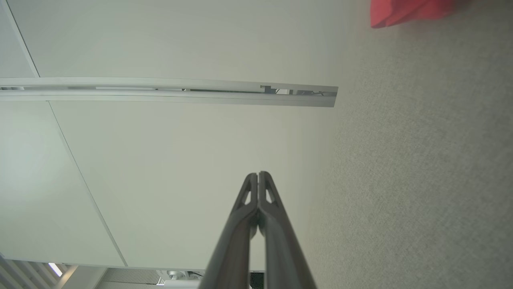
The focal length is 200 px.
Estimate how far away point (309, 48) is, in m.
0.597
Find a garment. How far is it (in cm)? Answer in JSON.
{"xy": [405, 12], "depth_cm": 13.8}
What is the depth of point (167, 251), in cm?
105.6
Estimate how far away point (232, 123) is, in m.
0.716
